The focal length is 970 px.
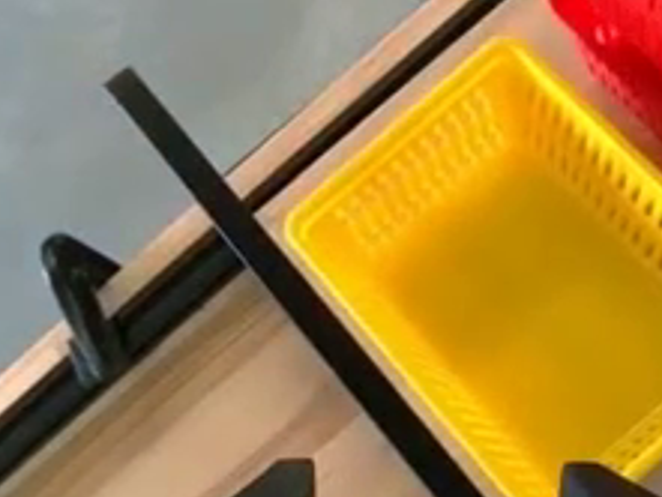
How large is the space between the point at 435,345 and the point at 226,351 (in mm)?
123

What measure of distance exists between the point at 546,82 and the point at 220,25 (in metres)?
1.262

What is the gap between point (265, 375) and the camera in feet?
1.536

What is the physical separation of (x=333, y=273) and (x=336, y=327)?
0.093 m

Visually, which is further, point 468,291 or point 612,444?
point 468,291

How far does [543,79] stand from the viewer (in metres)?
0.369

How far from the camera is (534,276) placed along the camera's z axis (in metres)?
0.399

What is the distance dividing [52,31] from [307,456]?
4.477ft

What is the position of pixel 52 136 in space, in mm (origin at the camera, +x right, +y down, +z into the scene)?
(-446, -177, 1600)

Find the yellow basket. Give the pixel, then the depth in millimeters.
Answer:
(525,285), 399 millimeters

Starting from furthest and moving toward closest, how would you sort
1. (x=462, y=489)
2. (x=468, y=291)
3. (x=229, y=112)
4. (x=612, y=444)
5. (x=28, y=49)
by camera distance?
(x=28, y=49) → (x=229, y=112) → (x=468, y=291) → (x=612, y=444) → (x=462, y=489)

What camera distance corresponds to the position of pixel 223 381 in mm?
473

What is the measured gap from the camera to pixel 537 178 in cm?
41.1

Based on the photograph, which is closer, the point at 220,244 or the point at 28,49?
the point at 220,244

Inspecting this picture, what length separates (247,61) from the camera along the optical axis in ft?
5.049

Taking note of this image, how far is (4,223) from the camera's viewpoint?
1.577m

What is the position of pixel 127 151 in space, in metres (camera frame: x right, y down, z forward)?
(-0.318, -0.149, 1.553)

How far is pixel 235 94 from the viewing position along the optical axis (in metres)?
1.527
